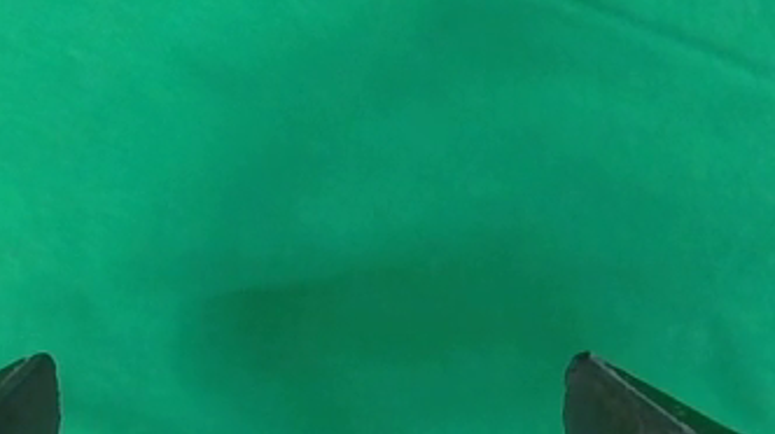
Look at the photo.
How far is it from the fingertips to the green cloth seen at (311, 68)?
0.055 m

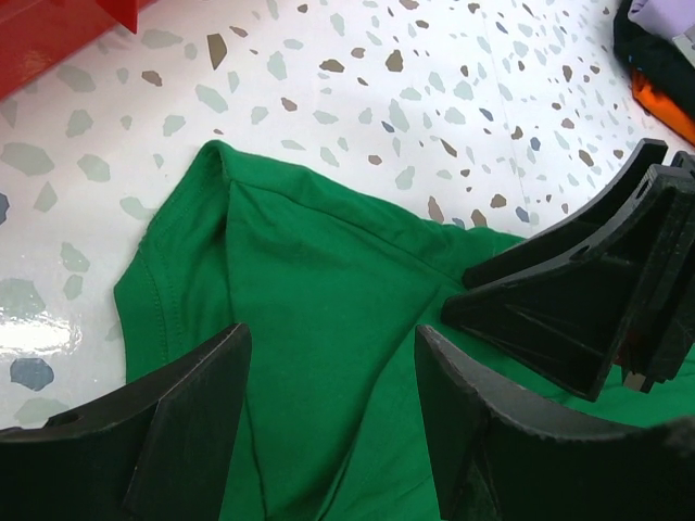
How far is it from the fingertips to the green cloth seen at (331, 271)?
0.088 m

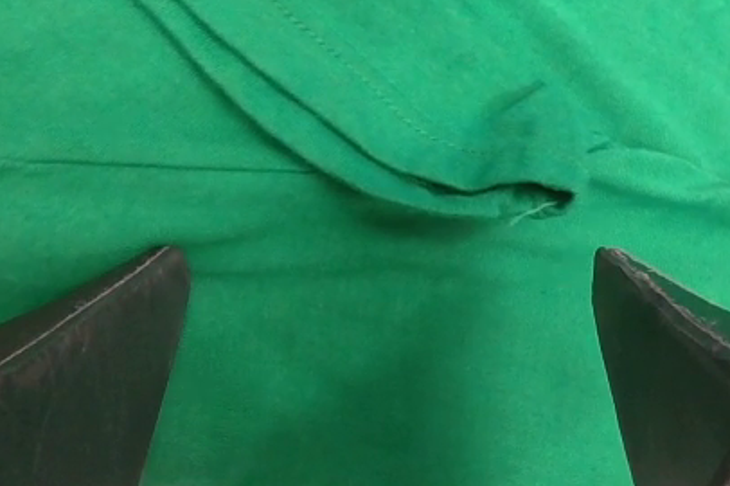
How far is it from the fingertips to the green cloth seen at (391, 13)?
0.069 m

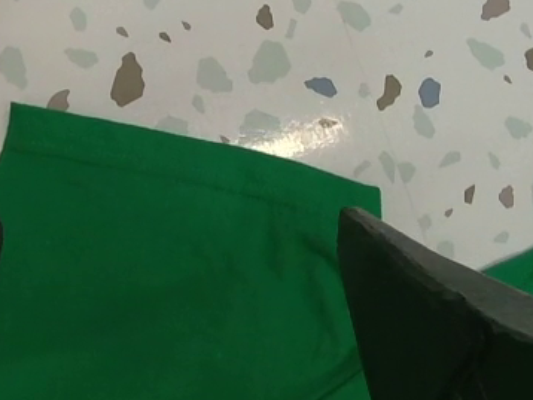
How far is it from the fingertips to the green cloth seen at (167, 333)?
0.109 m

